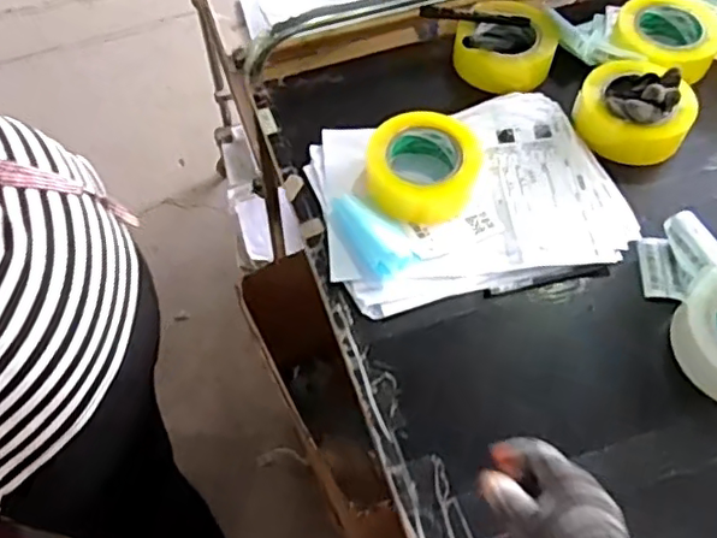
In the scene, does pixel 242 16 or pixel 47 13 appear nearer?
pixel 242 16

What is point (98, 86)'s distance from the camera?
1.880 meters

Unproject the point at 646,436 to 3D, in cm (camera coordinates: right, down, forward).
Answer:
(25.7, 14.7, 65.3)

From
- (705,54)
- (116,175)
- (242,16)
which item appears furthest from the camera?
(116,175)

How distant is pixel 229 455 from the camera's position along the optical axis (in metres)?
1.528

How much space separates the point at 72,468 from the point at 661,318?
0.630 metres

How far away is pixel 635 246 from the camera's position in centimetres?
73.9

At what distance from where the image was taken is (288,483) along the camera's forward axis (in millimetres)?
1446

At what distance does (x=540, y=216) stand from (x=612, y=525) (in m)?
0.352

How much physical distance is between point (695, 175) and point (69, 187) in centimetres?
67.8

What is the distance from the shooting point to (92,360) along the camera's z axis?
66.5 cm

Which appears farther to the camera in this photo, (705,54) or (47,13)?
(47,13)

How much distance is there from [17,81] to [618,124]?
5.680 feet

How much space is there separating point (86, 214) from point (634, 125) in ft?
1.907

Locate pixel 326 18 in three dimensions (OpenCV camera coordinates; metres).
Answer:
(-0.039, -0.306, 0.826)

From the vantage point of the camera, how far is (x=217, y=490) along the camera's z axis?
150.6 centimetres

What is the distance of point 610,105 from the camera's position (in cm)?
76.2

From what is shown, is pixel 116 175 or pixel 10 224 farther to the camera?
pixel 116 175

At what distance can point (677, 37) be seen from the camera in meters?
0.862

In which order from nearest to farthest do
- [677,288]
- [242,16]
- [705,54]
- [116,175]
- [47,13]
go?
[677,288]
[705,54]
[242,16]
[116,175]
[47,13]

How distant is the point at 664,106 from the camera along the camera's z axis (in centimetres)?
74.6

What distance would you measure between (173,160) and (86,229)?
117.3cm

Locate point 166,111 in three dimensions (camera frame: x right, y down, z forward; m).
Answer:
(-0.517, -0.425, 1.825)
